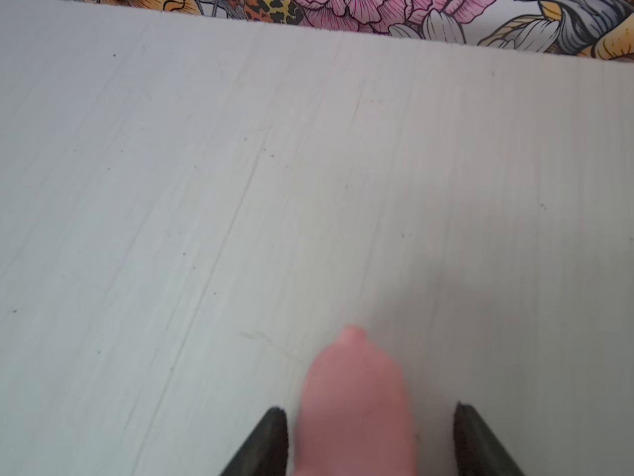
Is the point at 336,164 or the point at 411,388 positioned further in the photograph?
the point at 336,164

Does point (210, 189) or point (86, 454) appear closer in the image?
point (86, 454)

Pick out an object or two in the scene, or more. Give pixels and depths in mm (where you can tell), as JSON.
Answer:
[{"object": "shelf", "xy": [366, 174], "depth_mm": 132}, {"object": "small pink pig", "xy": [350, 435]}]

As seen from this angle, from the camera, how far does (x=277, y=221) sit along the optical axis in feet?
0.435

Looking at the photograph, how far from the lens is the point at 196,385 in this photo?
11.5 cm

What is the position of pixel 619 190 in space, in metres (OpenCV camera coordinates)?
(0.110, -0.016, 0.108)

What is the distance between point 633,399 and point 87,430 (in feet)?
0.536

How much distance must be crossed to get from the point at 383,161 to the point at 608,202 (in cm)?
8.3

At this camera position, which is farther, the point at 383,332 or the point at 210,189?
the point at 210,189

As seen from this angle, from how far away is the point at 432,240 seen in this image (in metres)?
0.116

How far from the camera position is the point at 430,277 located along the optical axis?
4.39 inches

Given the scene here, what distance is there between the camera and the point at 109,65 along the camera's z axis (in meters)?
0.186

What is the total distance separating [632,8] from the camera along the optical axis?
0.793 feet

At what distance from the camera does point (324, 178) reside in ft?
0.444

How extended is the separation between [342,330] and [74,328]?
0.093 m

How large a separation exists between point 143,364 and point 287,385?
0.161 feet

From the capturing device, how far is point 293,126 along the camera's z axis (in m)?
0.149

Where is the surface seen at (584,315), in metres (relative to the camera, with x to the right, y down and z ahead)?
(0.085, 0.023, 0.096)
